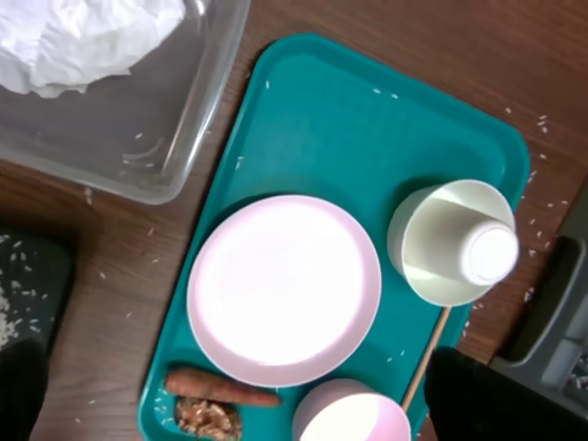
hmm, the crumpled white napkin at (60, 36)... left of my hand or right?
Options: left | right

left

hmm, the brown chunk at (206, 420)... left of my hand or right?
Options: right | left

left

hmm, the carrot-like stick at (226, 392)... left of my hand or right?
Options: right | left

left

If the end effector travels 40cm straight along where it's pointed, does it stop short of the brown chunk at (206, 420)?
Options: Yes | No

No

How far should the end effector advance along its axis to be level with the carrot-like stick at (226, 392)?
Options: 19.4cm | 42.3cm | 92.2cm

19.4cm

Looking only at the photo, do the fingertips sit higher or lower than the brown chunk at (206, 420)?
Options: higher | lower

higher

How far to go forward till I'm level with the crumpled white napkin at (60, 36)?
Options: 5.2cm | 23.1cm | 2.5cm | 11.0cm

23.1cm

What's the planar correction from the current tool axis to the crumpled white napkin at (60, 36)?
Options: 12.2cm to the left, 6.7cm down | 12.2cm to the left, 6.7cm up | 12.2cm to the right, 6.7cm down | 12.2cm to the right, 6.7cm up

12.2cm to the left, 6.7cm up

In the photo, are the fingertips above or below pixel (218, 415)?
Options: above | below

above

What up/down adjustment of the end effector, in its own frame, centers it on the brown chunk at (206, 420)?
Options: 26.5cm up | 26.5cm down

26.5cm down

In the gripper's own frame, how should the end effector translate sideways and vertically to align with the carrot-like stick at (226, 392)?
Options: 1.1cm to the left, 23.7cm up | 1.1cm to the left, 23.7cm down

1.1cm to the left, 23.7cm down

